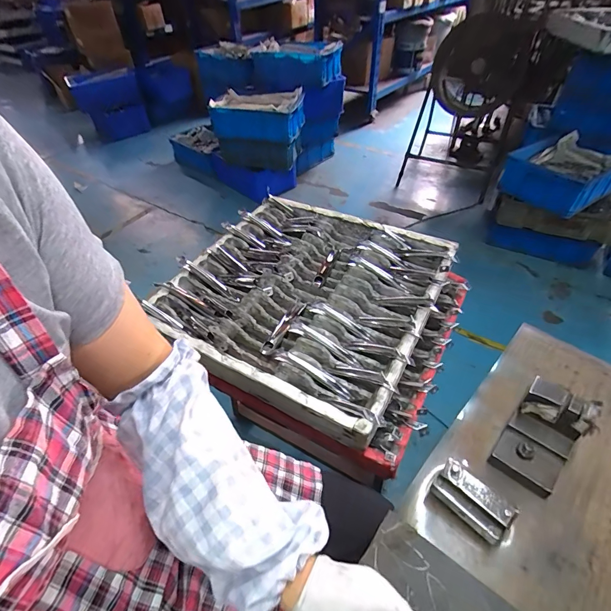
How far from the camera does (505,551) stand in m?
0.352

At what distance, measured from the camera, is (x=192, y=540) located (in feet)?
0.986

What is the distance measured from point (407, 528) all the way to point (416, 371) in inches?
17.93

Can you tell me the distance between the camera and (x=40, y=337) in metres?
0.220

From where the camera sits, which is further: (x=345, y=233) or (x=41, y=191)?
(x=345, y=233)

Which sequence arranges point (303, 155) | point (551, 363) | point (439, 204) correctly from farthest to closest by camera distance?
point (303, 155)
point (439, 204)
point (551, 363)

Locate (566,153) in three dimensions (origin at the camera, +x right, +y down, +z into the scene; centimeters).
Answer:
(119.3, -69.3, 164.8)

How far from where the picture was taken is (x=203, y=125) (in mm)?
2588

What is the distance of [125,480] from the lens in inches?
15.16

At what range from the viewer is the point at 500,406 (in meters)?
0.453

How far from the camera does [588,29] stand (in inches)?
58.76

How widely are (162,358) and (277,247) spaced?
1.965 feet

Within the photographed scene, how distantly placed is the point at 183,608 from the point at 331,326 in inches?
19.17

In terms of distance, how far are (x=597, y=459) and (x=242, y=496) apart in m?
0.389

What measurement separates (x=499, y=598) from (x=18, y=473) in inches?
15.68

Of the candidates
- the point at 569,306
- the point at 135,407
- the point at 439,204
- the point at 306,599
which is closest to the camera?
the point at 306,599

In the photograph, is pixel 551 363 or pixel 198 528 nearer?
pixel 198 528

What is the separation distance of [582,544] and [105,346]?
49.4 cm

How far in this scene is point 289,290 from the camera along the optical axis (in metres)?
0.841

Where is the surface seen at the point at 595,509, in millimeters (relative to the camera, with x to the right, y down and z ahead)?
(299, 210, 373)

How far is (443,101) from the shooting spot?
2.112 metres

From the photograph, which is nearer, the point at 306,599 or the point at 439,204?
the point at 306,599

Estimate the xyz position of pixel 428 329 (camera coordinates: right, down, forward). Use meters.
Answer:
(0.295, 0.057, 0.863)
